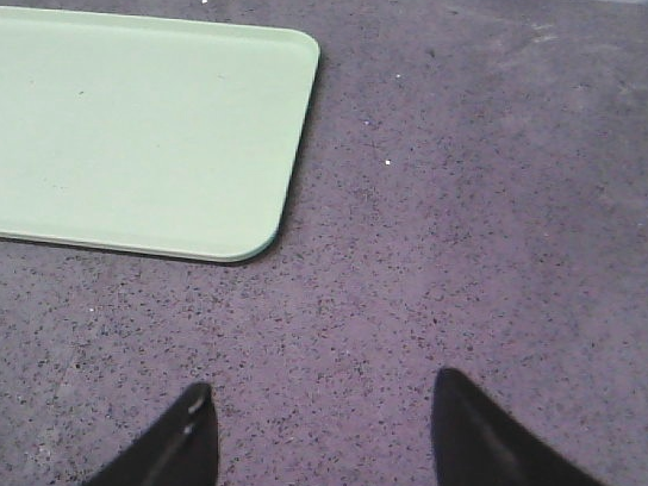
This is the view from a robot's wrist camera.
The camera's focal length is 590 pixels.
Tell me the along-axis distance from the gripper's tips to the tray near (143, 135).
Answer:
37.5 cm
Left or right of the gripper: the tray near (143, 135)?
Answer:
Left
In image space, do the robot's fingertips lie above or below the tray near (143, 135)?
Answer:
Below
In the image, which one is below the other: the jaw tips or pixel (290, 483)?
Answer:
Pixel (290, 483)
